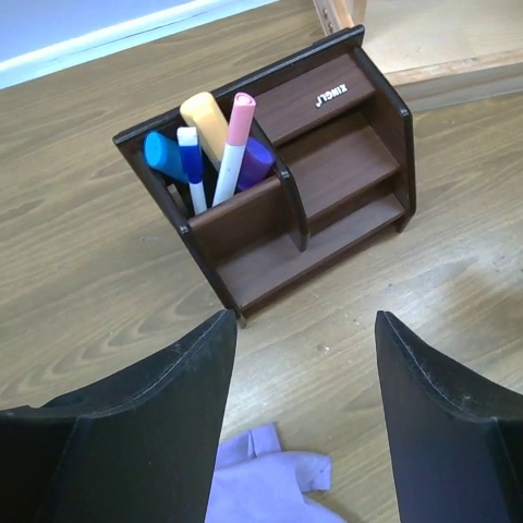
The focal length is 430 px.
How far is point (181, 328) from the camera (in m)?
0.384
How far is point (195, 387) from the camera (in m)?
0.103
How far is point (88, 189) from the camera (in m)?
0.422
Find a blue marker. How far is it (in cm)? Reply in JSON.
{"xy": [191, 153], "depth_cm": 27.2}
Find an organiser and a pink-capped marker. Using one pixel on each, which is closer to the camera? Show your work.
Organiser: pixel (239, 234), depth ≈ 32.7 cm
Pink-capped marker: pixel (244, 102), depth ≈ 24.0 cm
Comparison: 24.0 < 32.7
Closer to the camera: pink-capped marker
